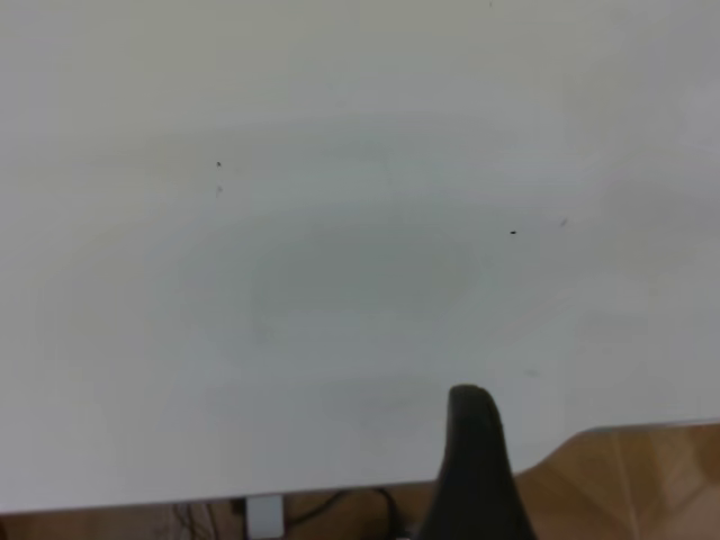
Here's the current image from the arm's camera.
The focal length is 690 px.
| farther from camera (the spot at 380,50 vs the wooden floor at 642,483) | the wooden floor at 642,483 |
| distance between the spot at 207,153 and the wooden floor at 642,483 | 108 cm |
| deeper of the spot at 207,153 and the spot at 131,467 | the spot at 207,153 |
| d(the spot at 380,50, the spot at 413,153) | 9 cm |
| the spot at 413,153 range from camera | 49 cm |
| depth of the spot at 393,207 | 47 cm |
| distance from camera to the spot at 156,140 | 50 cm |
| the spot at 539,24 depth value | 52 cm |
